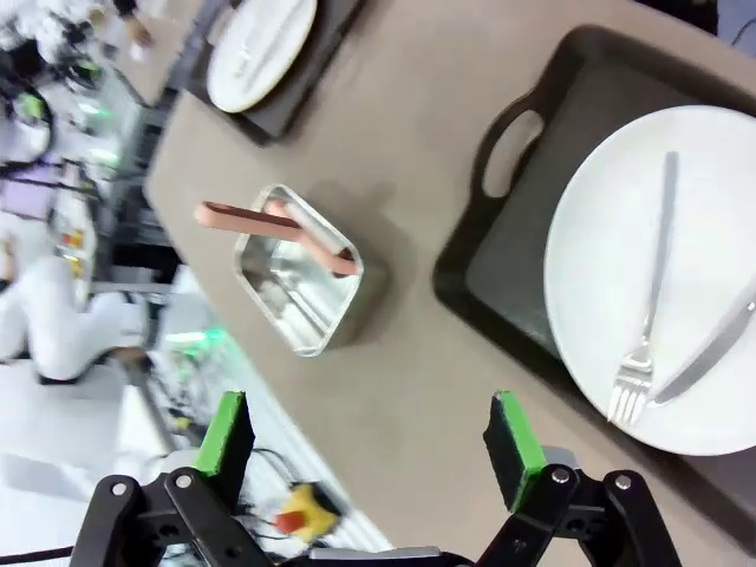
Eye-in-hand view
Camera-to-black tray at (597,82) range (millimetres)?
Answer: approx. 308 millimeters
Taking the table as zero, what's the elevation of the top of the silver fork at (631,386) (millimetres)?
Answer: approx. 16 millimeters
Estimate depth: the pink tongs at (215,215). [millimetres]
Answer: approx. 345 millimeters
